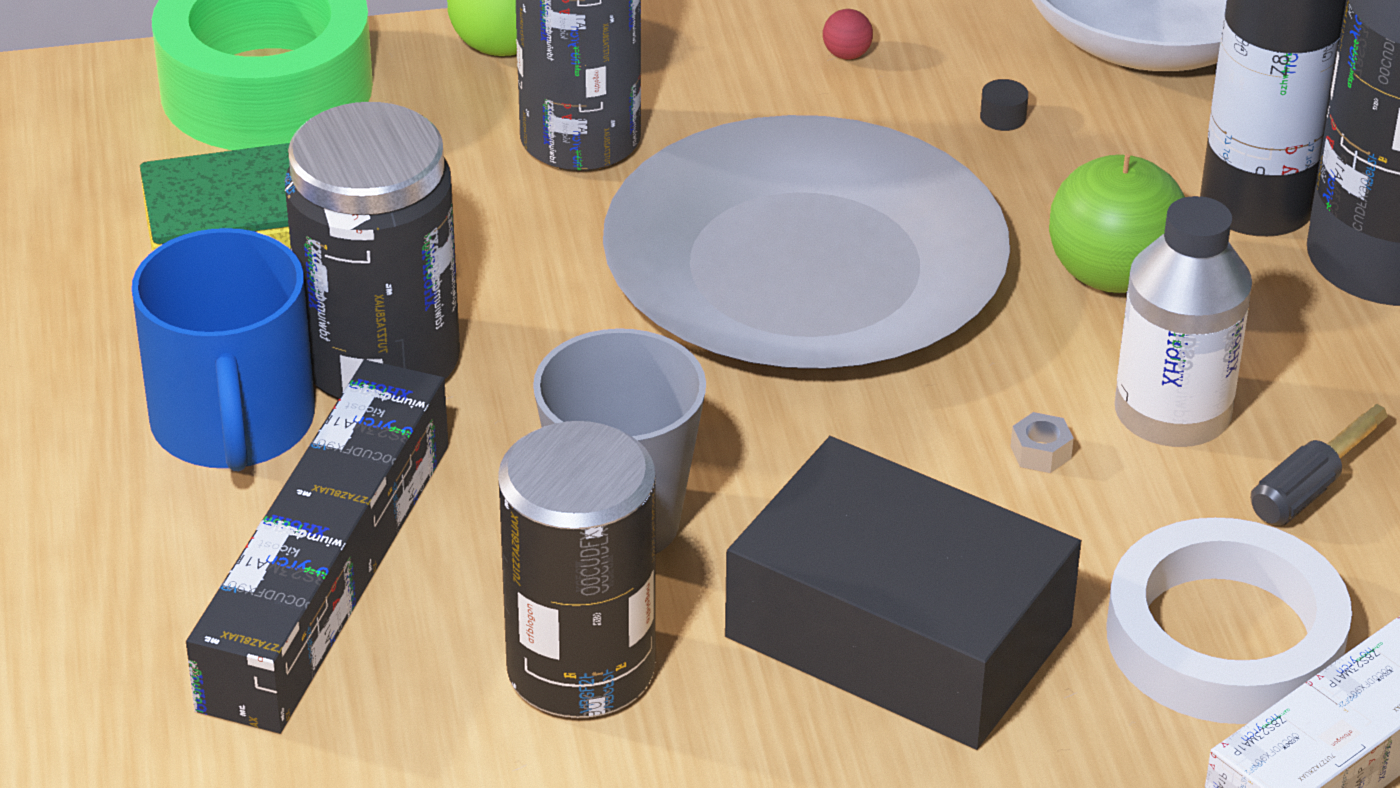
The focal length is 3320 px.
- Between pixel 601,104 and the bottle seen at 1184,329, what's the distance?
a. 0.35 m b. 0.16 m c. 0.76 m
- a
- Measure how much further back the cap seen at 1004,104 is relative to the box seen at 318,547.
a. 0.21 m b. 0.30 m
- b
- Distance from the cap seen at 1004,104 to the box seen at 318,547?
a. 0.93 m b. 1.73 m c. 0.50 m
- c
